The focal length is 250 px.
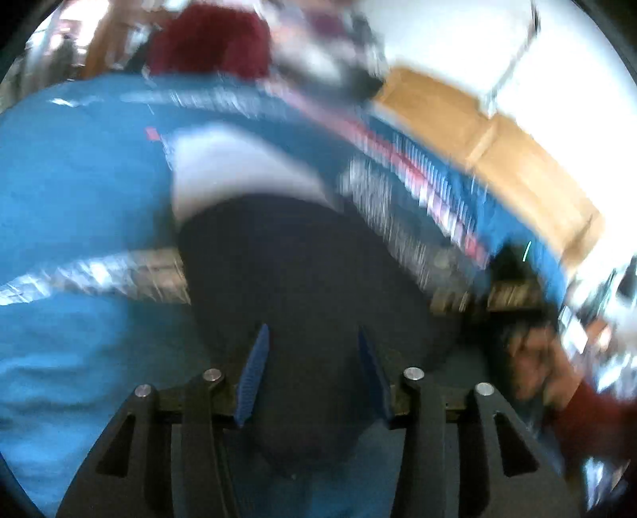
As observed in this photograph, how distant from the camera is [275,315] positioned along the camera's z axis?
170 millimetres

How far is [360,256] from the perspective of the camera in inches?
10.10

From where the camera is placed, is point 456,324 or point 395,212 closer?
point 456,324

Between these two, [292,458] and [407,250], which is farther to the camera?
[407,250]

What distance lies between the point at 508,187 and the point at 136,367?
121.6cm

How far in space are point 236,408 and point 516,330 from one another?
1.024 ft

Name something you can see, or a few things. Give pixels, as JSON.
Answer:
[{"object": "dark red sleeve", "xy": [585, 423]}]

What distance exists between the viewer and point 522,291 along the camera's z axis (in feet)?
0.653

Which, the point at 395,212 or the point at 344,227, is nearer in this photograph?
the point at 344,227

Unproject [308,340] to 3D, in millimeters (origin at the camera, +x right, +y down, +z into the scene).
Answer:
(-6, 52, 166)

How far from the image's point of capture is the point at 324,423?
14.1 centimetres

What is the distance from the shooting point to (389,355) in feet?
0.305

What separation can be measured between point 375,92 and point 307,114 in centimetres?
80.7

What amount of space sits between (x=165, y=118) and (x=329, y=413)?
0.533 meters

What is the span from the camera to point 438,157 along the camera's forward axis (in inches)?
25.56

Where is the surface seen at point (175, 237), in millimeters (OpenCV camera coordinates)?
(-130, -26, 196)

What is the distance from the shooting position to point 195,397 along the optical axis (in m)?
0.065

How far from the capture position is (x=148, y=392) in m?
0.063
